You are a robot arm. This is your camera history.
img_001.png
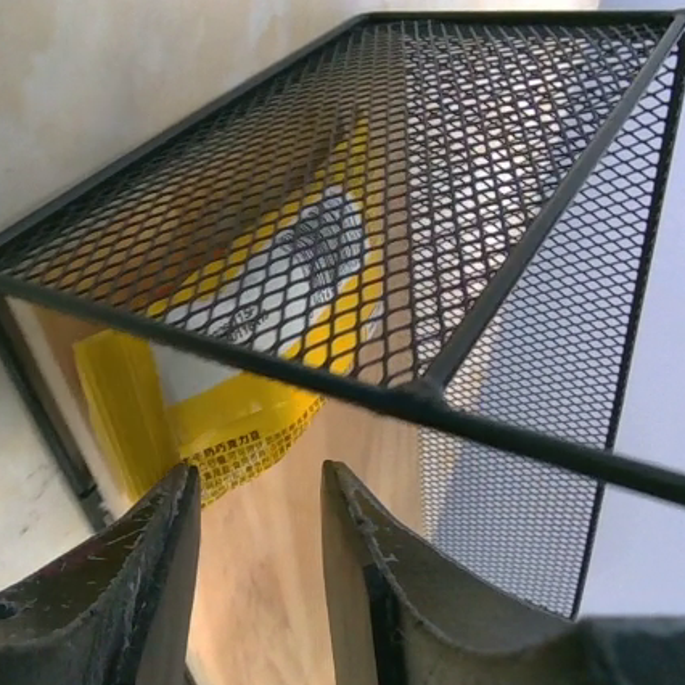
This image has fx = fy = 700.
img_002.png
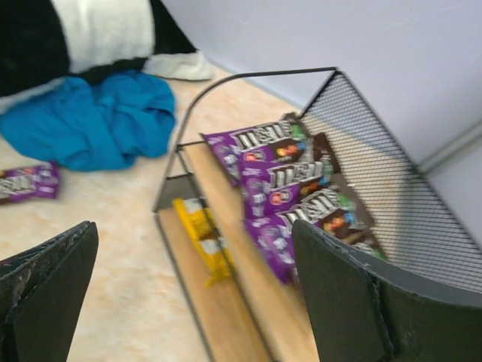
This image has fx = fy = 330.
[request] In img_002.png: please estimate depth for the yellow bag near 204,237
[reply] 42.8 cm.
